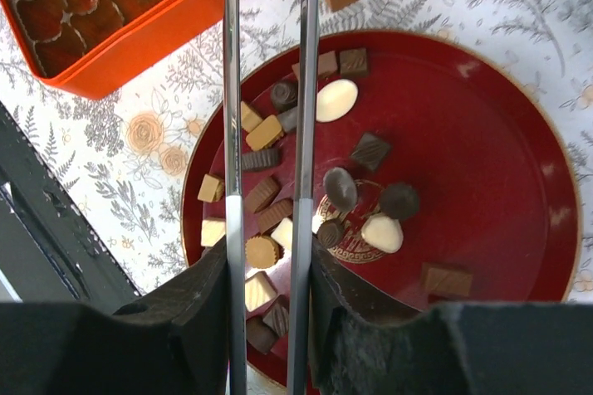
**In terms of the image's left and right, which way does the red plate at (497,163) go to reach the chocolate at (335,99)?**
left

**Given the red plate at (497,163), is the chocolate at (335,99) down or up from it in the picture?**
up

